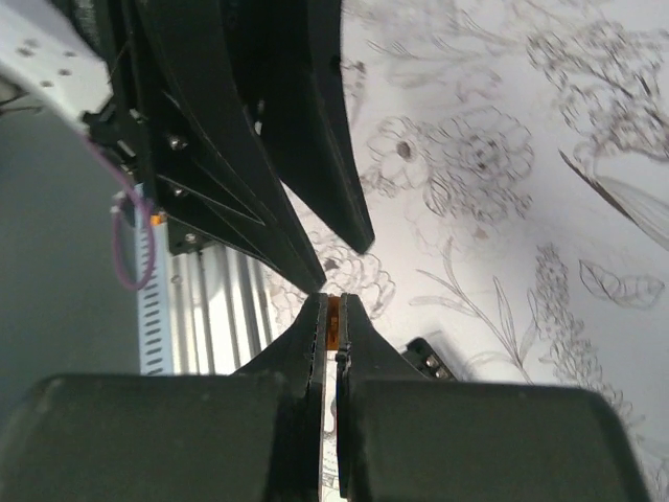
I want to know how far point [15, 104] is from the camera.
69.3cm
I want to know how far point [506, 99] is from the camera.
45.0cm
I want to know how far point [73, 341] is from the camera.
48.6cm
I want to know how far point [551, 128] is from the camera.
42.4cm
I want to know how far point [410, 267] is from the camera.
41.1cm
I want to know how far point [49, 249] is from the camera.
55.2cm
